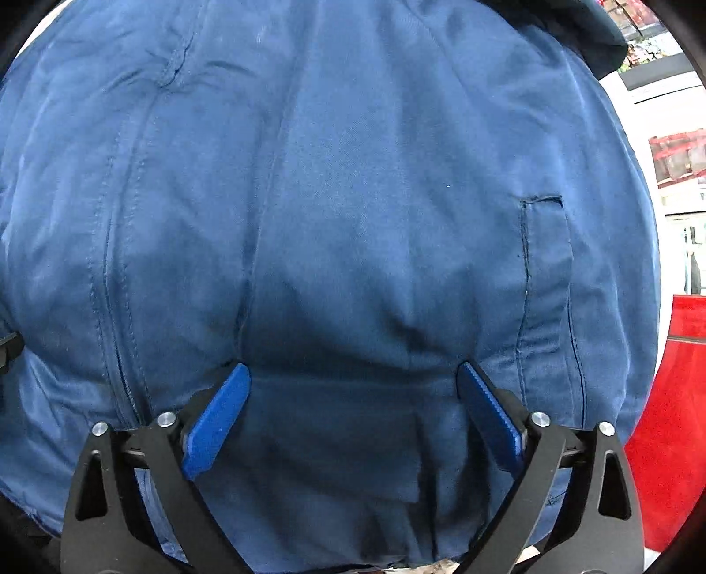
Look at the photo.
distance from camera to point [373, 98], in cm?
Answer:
11.4
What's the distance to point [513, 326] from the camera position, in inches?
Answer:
4.5
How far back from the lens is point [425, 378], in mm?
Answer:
119
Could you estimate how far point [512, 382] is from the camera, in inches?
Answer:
4.4
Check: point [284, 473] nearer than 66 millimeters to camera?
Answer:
No
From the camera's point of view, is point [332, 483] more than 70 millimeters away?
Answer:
Yes
